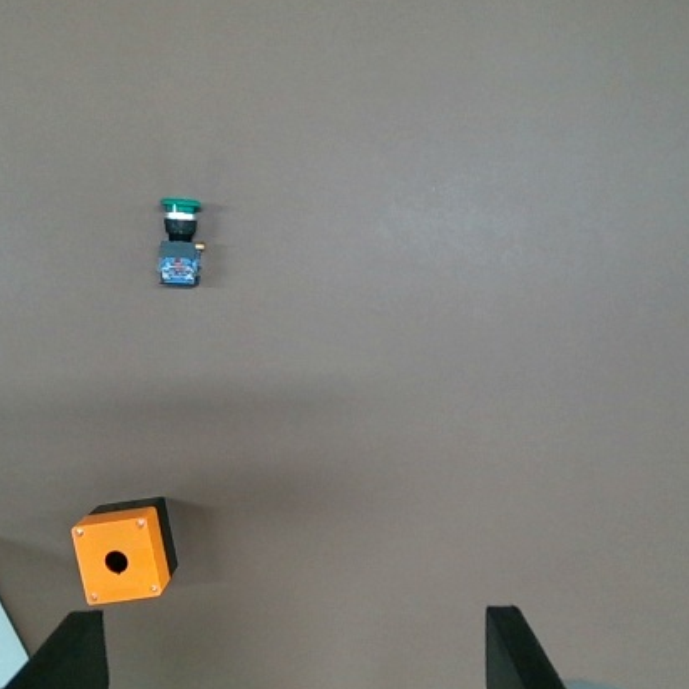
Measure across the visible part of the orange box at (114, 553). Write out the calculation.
True size ≈ 8.8 cm
Edge pixels: (77, 561), (172, 542)
Apparent size = √((172 - 77)² + (561 - 542)²) = 97 px
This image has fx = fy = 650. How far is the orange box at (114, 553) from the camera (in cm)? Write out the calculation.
Distance from the camera = focal length · true size / apparent size = 650 · 8.8 / 97 = 59.0 cm
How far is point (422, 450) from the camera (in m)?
0.645
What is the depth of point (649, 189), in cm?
60.3
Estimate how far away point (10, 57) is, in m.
0.597
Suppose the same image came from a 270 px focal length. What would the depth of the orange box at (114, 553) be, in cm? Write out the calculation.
Distance from the camera = focal length · true size / apparent size = 270 · 8.8 / 97 = 24.5 cm
